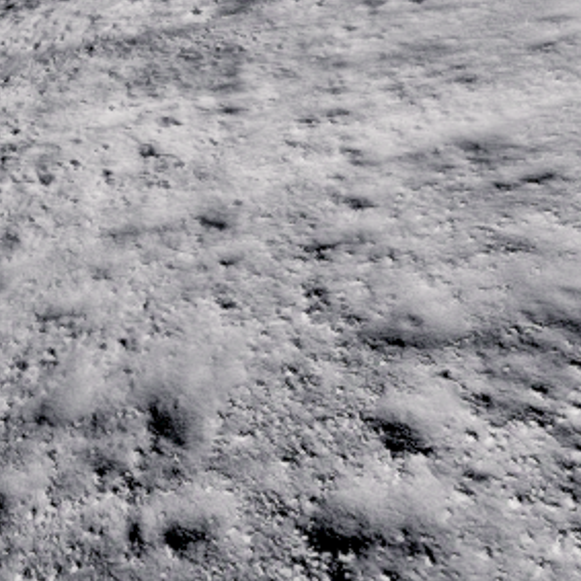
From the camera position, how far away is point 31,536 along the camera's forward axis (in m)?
6.37

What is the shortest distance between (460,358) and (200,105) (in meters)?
9.94

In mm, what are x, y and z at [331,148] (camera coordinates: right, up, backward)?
(677, 2424, -10920)

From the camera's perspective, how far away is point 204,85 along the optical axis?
15310 mm

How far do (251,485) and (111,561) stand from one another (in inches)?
51.4

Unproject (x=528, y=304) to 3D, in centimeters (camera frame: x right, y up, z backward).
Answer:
(227, -7, -675)

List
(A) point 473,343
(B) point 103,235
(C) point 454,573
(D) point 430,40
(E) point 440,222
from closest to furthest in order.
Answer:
1. (C) point 454,573
2. (A) point 473,343
3. (E) point 440,222
4. (B) point 103,235
5. (D) point 430,40

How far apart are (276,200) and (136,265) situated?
2387 millimetres

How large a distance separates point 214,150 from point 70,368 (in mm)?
5598

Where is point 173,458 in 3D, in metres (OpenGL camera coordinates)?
(-1.15, -1.54, -6.61)

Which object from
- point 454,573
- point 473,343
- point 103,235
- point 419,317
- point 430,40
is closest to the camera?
point 454,573

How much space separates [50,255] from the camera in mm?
11306

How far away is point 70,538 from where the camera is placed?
20.4ft

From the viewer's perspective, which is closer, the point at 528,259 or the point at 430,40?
the point at 528,259

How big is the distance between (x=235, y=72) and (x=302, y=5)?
157 inches

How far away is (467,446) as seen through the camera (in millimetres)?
5740

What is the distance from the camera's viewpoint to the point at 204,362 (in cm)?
762

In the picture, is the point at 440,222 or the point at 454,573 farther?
the point at 440,222

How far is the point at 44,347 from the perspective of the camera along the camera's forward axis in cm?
892

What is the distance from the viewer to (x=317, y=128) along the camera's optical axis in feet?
38.2

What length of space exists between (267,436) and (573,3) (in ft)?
33.6

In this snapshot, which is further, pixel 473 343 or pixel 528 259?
pixel 528 259

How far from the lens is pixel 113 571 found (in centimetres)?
579
